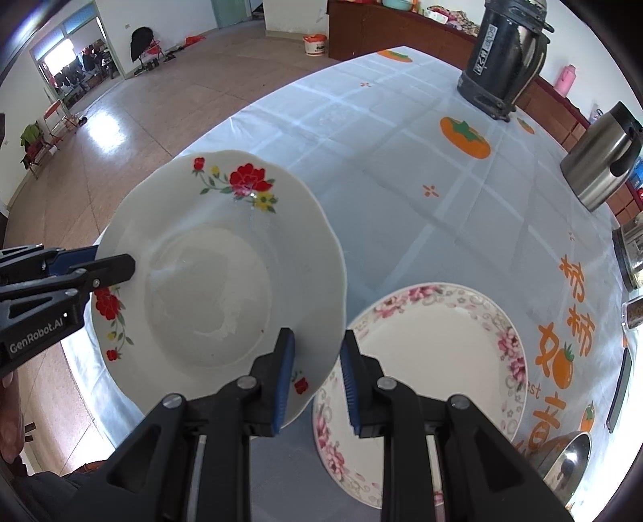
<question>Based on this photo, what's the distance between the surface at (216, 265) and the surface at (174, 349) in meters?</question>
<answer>Taking depth into account, the surface at (216, 265) and the surface at (174, 349) are 0.065 meters apart.</answer>
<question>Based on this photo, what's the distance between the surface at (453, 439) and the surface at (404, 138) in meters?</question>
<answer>Taking depth into account, the surface at (453, 439) and the surface at (404, 138) are 0.316 meters apart.</answer>
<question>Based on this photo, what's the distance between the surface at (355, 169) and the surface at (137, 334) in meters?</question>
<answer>Taking depth into account, the surface at (355, 169) and the surface at (137, 334) are 0.252 meters apart.</answer>
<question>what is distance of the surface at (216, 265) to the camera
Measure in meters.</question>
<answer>Seen from the camera, the surface at (216, 265) lies at a depth of 0.146 meters.</answer>
